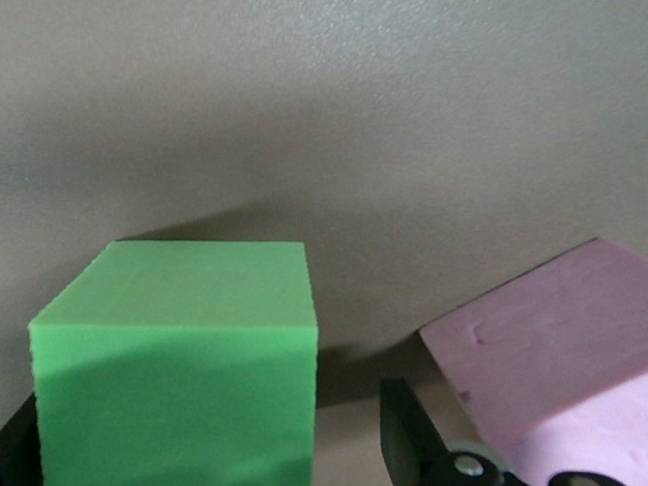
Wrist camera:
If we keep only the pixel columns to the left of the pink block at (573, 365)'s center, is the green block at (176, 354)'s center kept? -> yes
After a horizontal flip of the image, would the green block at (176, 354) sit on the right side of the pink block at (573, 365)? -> yes
